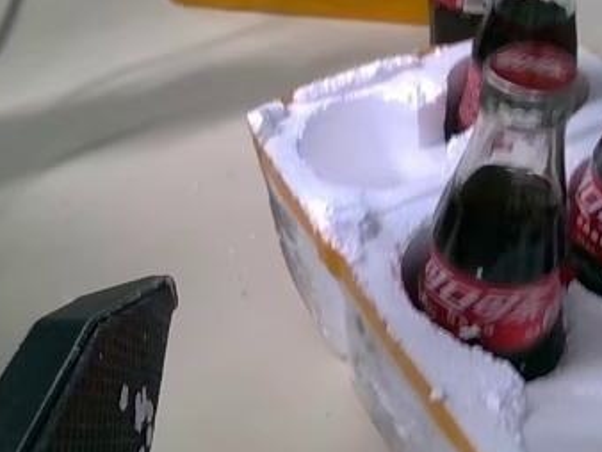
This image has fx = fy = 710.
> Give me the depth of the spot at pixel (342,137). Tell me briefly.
32.8cm or so.
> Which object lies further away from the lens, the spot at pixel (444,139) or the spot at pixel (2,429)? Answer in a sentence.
I think the spot at pixel (444,139).
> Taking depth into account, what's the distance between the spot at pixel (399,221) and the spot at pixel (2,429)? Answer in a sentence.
The distance is about 22.8cm.
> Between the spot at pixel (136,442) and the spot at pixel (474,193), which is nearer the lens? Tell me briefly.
the spot at pixel (136,442)
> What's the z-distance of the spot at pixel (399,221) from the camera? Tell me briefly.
Looks like 27.9cm.
